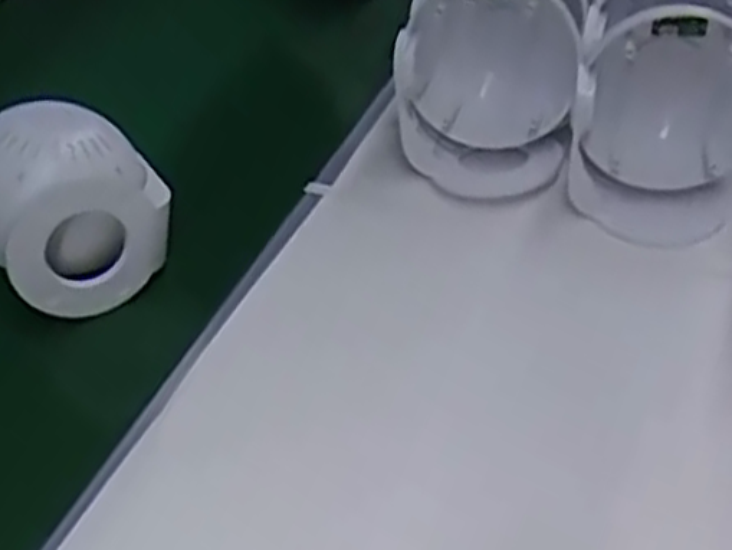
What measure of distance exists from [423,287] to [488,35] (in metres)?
0.16

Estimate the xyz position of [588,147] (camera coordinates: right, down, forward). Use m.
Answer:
(0.131, -0.075, 0.592)

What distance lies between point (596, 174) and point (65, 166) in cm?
30.6

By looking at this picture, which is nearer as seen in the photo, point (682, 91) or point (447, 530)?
point (447, 530)

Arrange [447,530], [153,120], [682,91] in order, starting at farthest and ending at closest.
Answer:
[153,120], [682,91], [447,530]

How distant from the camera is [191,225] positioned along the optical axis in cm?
105.6

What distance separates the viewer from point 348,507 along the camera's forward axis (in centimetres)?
53.3

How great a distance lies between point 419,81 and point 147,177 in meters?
0.18

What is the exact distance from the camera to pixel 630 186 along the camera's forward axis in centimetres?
59.8

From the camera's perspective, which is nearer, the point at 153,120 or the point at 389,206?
the point at 389,206

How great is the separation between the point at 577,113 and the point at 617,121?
0.092 ft

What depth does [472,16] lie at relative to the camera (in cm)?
61.3

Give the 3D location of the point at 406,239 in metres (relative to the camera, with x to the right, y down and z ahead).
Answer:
(0.024, -0.021, 0.605)

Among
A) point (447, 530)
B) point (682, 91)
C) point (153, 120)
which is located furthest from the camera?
point (153, 120)

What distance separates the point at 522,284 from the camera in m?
0.57

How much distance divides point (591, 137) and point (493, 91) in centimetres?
7.3

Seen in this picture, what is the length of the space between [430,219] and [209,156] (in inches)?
19.31

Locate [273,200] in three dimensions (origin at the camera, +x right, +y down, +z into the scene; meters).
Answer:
(-0.095, -0.076, 1.038)

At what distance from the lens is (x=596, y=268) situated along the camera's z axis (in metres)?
0.57

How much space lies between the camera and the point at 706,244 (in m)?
0.57

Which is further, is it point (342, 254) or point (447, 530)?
point (342, 254)

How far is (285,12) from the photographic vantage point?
0.95 meters

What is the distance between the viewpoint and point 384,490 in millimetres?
528
